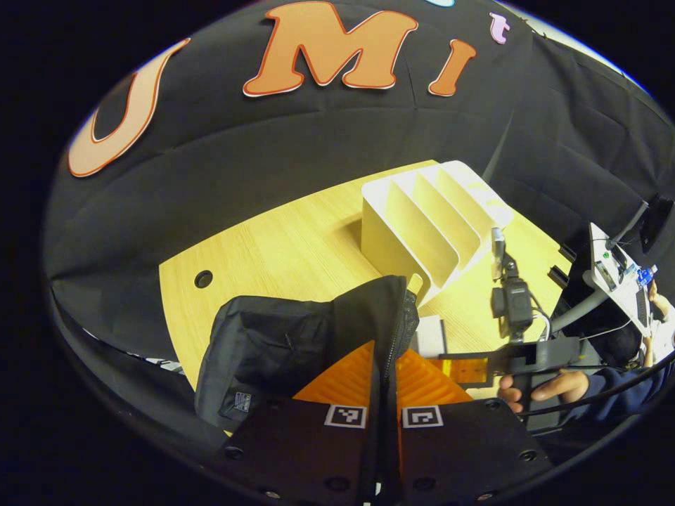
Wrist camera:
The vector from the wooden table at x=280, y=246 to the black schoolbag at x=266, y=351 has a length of 31.4cm.
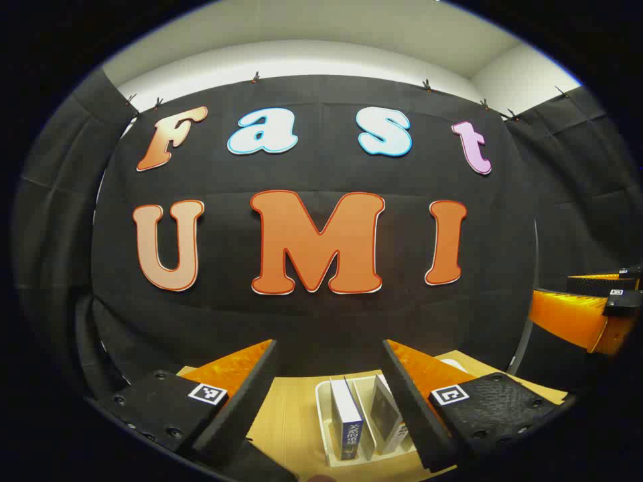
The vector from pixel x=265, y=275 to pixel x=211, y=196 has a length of 31.8cm.
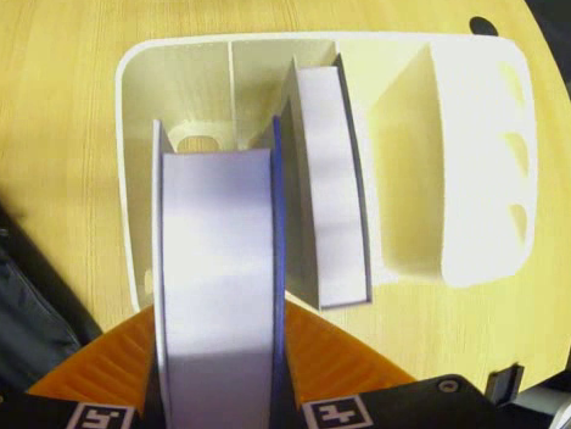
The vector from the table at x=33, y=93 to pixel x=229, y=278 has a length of 44.4cm.
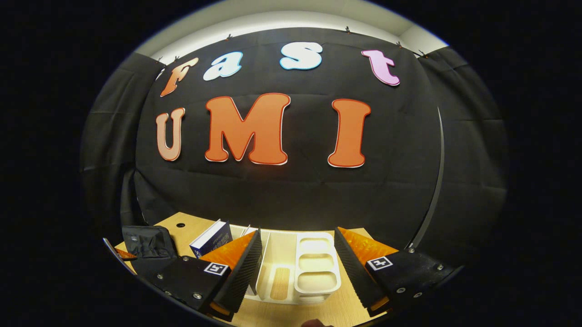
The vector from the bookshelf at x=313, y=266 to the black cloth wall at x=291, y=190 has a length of 35.3cm.
